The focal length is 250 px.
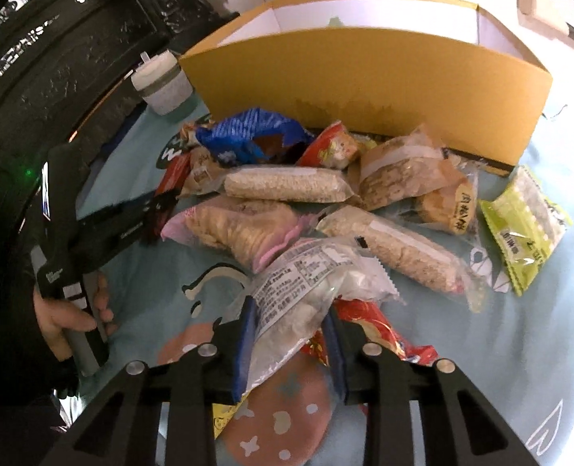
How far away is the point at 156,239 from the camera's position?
9.72 inches

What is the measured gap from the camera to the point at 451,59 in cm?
10.3

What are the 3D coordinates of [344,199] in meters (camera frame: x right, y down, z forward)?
(0.041, -0.025, 0.174)

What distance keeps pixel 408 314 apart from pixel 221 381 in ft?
0.425

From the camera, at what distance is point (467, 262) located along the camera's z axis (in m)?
0.146

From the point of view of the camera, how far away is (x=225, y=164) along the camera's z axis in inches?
8.39

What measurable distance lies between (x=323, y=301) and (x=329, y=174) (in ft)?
0.318

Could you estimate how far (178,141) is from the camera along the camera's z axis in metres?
0.329

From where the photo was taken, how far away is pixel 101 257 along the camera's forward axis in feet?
0.504

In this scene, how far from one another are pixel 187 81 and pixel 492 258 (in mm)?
462

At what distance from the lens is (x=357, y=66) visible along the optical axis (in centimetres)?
14.4

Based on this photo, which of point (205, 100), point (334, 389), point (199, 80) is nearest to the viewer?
point (334, 389)

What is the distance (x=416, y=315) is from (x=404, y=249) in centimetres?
4.8

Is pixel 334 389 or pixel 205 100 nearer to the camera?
pixel 334 389

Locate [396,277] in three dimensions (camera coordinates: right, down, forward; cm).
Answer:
(7.6, 3.1, 15.9)

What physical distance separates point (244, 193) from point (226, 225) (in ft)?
0.091

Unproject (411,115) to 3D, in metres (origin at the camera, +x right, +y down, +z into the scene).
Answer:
(0.098, -0.094, 0.163)

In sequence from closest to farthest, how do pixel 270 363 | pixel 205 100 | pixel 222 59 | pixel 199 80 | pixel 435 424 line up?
1. pixel 435 424
2. pixel 270 363
3. pixel 222 59
4. pixel 199 80
5. pixel 205 100

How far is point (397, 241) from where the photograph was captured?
14.0cm

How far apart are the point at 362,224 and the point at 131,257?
253 mm

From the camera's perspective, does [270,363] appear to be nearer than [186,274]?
Yes

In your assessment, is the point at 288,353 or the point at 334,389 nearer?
the point at 288,353

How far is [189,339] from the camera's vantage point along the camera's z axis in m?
0.182
